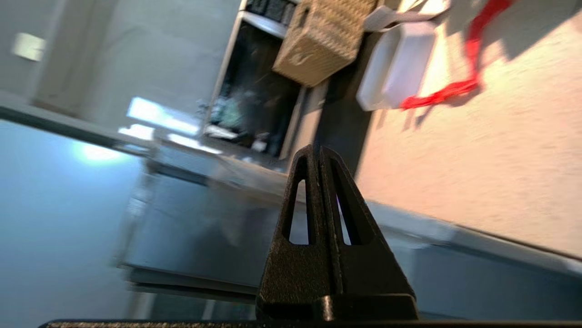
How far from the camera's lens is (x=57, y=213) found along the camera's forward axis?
0.58 m

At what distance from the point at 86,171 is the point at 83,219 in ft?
0.33

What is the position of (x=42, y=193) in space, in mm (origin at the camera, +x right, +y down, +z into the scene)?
(-497, 58, 576)

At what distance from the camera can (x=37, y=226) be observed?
573 millimetres

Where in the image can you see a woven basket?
(323, 36)

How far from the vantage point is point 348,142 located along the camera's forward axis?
0.66 m

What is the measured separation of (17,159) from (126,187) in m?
0.20

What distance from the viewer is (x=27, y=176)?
22.39 inches

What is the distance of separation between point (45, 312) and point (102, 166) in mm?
303

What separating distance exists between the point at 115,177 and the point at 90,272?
200mm

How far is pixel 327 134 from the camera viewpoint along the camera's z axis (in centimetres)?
79.1

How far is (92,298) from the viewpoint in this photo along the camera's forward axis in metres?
0.60

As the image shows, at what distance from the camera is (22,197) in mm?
566

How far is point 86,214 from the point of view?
60.2cm

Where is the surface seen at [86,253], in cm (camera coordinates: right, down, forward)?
(-42.5, 18.3, 59.9)
